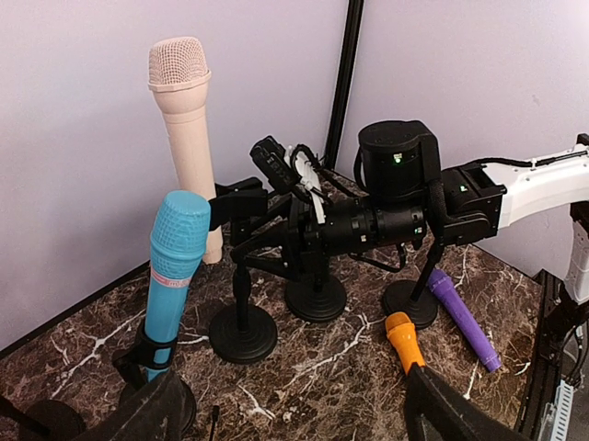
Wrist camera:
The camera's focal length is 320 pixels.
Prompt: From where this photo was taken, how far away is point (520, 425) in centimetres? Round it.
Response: 35

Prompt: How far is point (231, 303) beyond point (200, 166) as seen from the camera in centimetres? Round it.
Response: 27

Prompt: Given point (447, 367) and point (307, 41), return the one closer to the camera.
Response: point (447, 367)

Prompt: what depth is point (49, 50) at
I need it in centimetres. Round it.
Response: 28

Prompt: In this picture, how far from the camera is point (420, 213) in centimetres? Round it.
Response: 29

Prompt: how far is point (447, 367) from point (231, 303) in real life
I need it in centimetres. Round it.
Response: 39

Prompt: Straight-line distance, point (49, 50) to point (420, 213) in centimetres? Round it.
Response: 48

